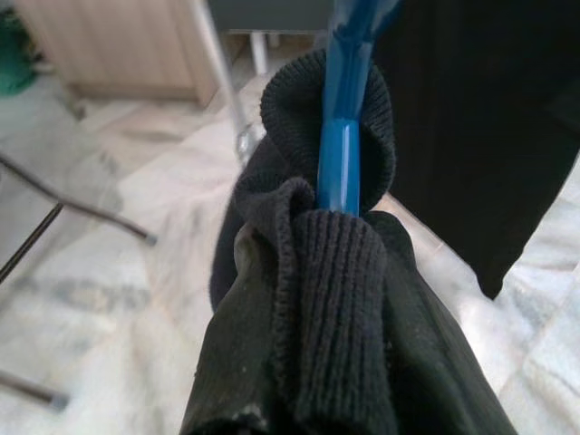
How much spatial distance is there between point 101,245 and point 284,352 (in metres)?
1.00

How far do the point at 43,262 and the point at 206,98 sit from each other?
74.7cm

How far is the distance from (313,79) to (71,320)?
92.7 cm

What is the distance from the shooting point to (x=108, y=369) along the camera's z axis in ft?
2.44

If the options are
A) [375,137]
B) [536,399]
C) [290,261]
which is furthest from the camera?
[536,399]

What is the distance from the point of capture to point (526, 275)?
2.661 feet

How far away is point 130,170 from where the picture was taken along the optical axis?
1.13m

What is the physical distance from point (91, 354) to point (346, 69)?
0.88 metres

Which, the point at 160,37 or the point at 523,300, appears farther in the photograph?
the point at 160,37

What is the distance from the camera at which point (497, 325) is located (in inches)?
29.28

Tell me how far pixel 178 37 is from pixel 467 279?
1059mm

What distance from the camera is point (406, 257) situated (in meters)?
0.07

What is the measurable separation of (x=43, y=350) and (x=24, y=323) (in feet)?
0.32

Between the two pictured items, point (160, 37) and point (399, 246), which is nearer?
point (399, 246)

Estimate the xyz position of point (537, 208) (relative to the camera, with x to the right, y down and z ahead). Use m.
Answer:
(0.348, -0.010, 0.498)

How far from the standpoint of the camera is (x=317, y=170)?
0.295 ft

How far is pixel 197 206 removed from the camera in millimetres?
1009

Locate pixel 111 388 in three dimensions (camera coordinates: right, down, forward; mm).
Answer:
(-353, 344, 720)

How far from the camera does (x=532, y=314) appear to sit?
2.476ft

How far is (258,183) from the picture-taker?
97mm

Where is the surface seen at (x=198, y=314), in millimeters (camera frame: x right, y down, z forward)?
(-197, 219, 807)

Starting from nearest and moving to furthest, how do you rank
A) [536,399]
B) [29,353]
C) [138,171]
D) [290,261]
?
[290,261]
[536,399]
[29,353]
[138,171]
